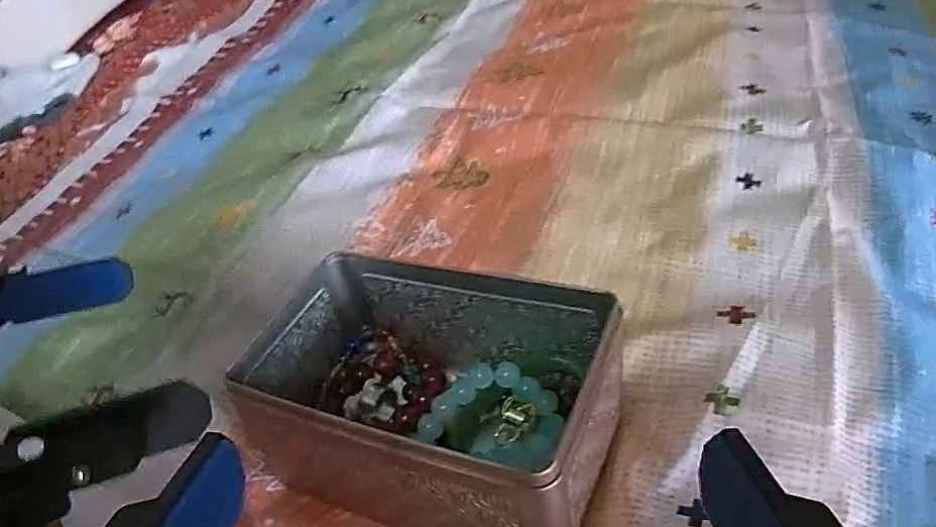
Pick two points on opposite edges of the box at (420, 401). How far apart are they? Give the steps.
Real size ≈ 11.2 cm
Edge pixels: (383, 523), (461, 271)
Size in the image = sqrt((461 - 383)^2 + (523 - 271)^2) = 264 px
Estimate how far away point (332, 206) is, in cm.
41.5
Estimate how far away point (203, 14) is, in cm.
78.2
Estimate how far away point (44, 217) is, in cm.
48.3
